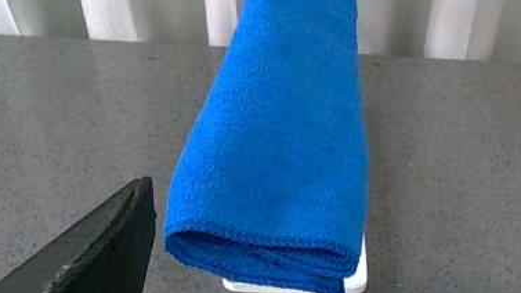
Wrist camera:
[request] What's the fingertip-to-target distance if the target is the blue towel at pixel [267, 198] (inches)?
[reply] 7.7
